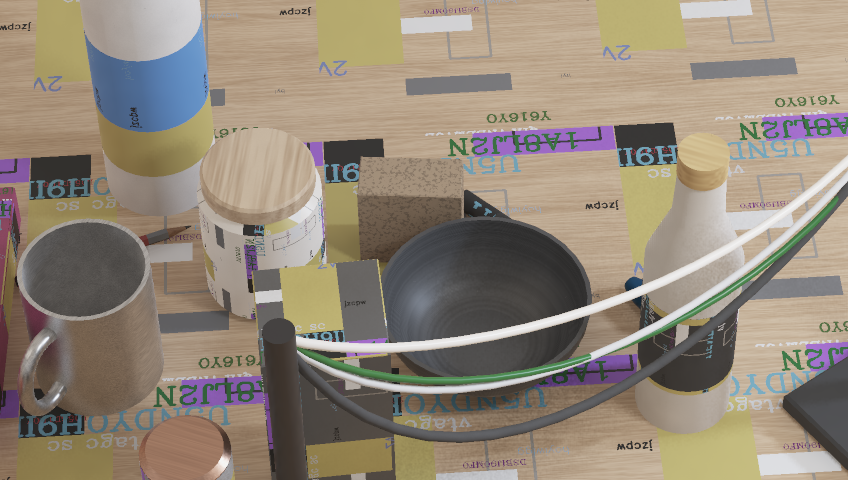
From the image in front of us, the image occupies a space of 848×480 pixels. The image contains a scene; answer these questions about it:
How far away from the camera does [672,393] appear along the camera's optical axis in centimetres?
170.9

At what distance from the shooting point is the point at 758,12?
1.98 meters

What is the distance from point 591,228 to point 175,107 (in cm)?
29.2

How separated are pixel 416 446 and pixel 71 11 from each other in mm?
466

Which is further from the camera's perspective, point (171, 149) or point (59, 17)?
point (59, 17)

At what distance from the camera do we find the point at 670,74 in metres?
1.94

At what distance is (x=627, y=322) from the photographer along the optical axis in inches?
70.79

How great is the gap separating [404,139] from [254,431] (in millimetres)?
267

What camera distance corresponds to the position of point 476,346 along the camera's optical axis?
5.846 ft

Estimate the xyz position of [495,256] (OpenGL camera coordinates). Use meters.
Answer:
(0.047, -0.011, -1.806)

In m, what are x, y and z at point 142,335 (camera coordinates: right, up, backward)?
(-0.176, -0.060, -1.723)

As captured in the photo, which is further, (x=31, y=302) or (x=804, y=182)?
(x=804, y=182)

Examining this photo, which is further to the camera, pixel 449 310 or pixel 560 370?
pixel 449 310

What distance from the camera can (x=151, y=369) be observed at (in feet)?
5.75

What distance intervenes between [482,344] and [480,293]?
0.04 m

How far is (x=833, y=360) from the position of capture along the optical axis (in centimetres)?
177.5

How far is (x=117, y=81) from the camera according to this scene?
5.806 feet
